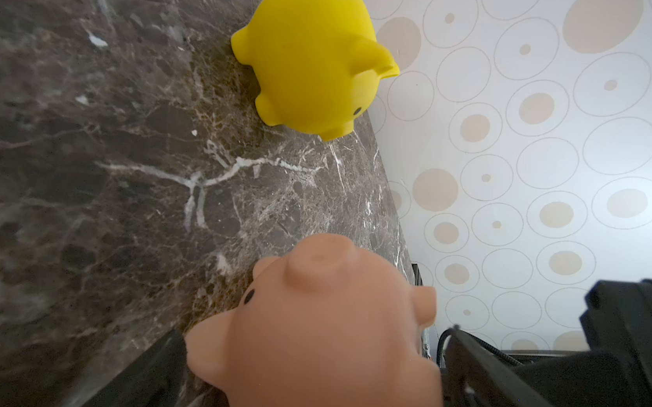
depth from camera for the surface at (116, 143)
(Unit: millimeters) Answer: 115
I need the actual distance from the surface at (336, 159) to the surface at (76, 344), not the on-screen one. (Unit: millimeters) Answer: 307
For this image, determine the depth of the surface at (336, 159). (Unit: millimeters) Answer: 361
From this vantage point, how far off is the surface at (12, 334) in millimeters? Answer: 78
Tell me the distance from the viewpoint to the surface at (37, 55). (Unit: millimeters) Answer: 96
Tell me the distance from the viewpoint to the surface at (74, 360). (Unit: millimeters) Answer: 90
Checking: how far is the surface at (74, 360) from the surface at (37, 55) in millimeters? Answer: 109
